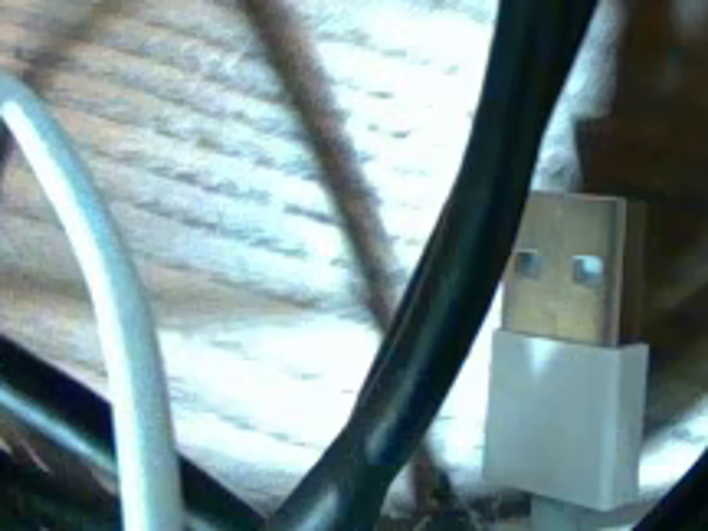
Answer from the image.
Pixel (630, 519) or pixel (44, 457), which one's closer?
=> pixel (630, 519)
From pixel (44, 457), how far is pixel (611, 470)?
=> 7.2 cm
how far away is pixel (630, 519) from pixel (204, 21)
=> 6.6 cm
I'm checking: pixel (204, 21) further than 20 cm from the camera? Yes or no?
=> no
Q: distance between pixel (608, 57) and pixel (591, 378)?
=> 2.9 cm
Give me the range from the camera to pixel (267, 119).
=> 11.0 cm
I want to know how far pixel (611, 470) is from the camera.
=> 9.3 cm
